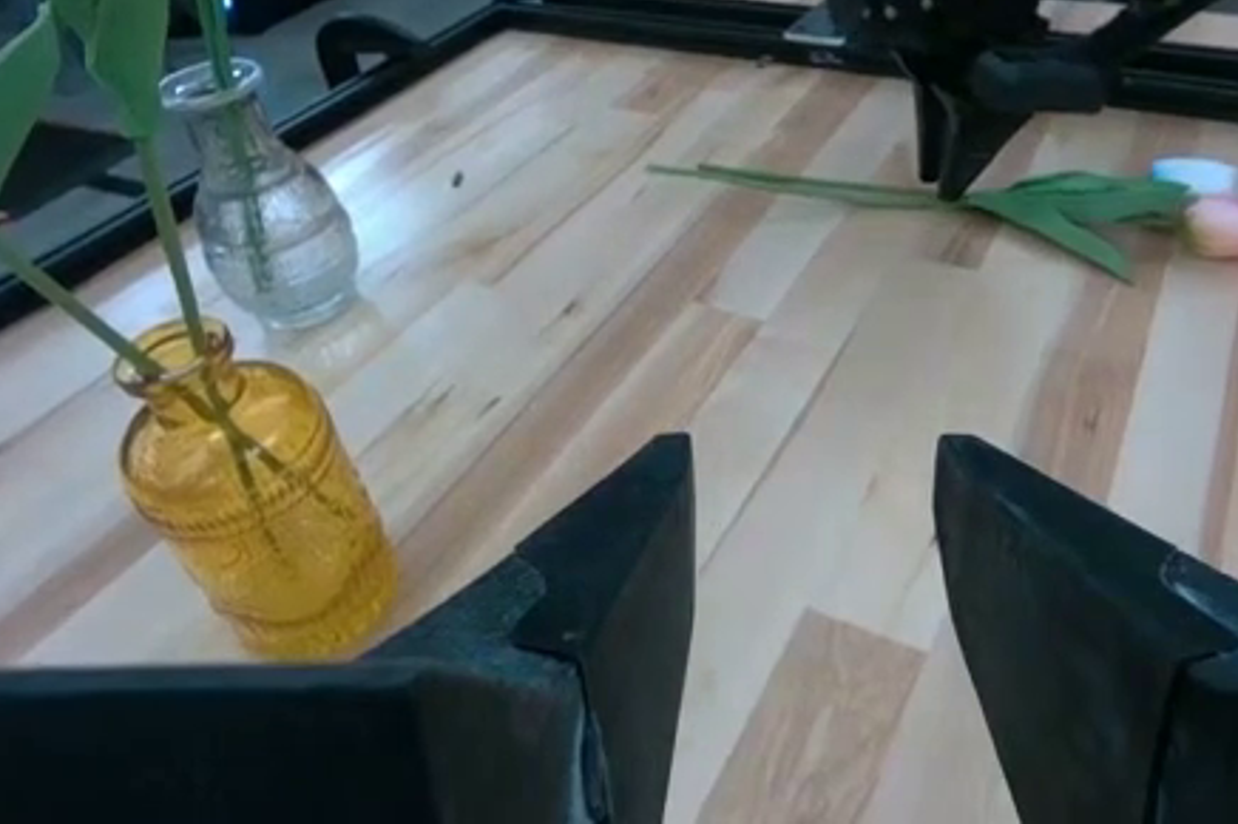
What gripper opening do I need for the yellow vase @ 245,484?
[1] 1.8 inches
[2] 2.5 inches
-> 2
